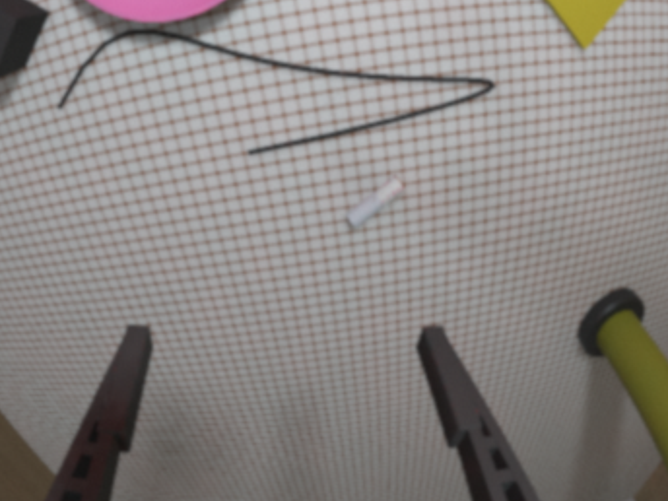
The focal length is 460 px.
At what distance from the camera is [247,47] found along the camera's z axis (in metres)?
0.296

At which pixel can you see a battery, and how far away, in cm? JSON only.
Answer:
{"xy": [375, 200], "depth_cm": 35.6}

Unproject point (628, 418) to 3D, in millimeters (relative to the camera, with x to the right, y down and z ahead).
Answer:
(494, 281, 627)

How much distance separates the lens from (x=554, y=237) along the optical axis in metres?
0.411

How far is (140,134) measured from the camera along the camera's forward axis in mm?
321

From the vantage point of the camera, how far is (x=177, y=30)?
0.926ft

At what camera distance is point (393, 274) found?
16.27 inches

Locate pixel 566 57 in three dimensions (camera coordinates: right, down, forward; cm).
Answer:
(19.4, -14.7, 31.9)

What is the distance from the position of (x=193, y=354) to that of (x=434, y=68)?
1.148ft

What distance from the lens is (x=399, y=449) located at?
1.879ft

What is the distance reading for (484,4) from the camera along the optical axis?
29.4 centimetres

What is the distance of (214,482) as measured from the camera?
0.597 metres
